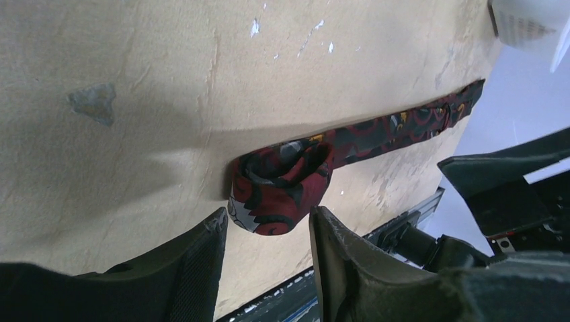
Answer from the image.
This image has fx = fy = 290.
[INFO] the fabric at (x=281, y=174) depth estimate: 19.9 cm
